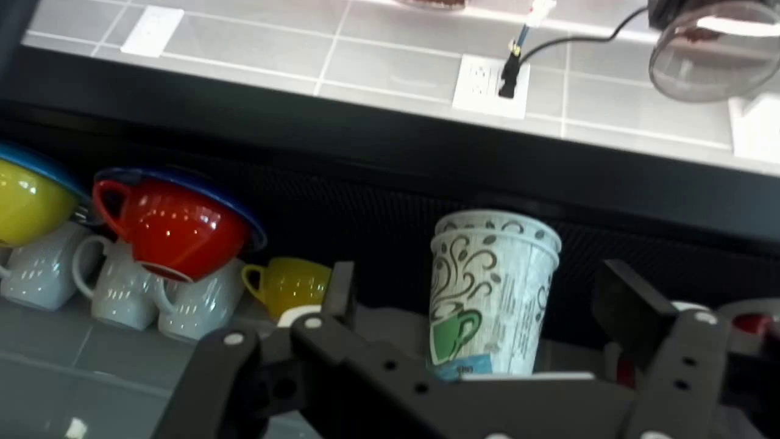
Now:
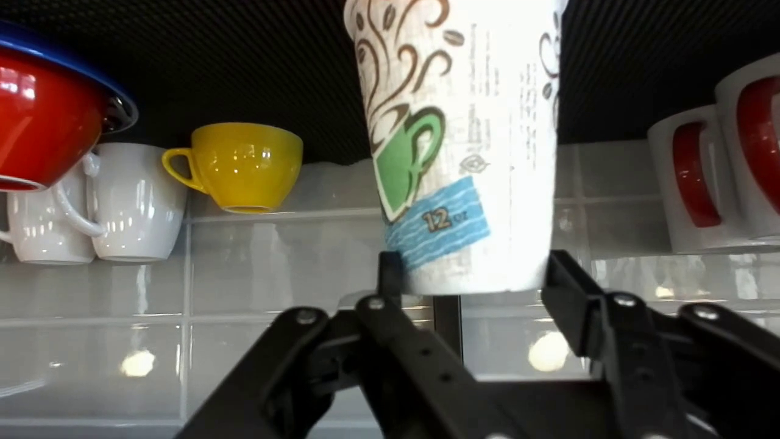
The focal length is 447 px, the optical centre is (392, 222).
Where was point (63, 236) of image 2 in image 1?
[134, 305]
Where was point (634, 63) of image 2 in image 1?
hidden
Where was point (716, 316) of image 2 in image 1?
on the gripper
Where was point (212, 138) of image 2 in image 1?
[286, 266]
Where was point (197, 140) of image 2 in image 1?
[274, 264]
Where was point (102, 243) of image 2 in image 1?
[167, 319]
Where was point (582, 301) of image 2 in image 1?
on the gripper
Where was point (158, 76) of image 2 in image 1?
[280, 225]
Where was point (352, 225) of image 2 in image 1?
hidden
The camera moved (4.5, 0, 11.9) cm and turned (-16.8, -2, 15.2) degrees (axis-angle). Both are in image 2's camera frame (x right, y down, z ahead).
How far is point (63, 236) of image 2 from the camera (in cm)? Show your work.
Match in image 1: (134, 305)
Lens distortion: small
Corrected for the turn = (134, 305) rotated by (16.8, 2, -15.2) degrees = (174, 234)
Parallax in x = 174 - 63 = 111 px
Pixels from centre = 174 - 392 = -218 px
Depth = (focal length * move right - pixels from centre * move ahead) / parallax = (447 * 4.5 - (-218) * 11.9) / 111 = (2011.5 - (-2594.2)) / 111 = 4605.7 / 111 = 41.5 cm
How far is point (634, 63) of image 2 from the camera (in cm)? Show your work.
Match in image 1: hidden, so can't triangulate
Depth ≈ 27.0 cm
